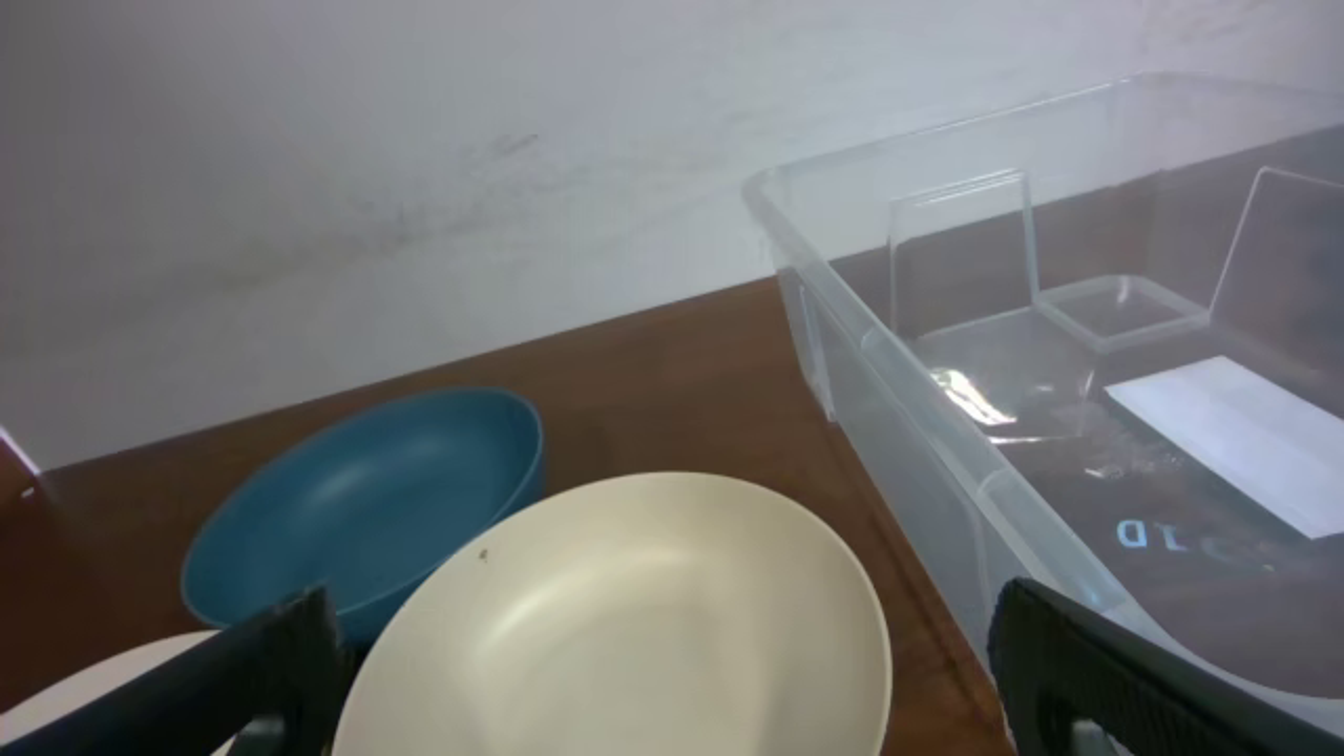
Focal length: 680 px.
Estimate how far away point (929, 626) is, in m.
0.284
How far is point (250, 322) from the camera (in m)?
0.578
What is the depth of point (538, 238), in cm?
58.0
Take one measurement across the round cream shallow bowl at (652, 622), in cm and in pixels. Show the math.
Real size ≈ 19.4 cm
Edge pixels: (397, 614), (880, 614)
Apparent size = 880 - 397 = 483 px
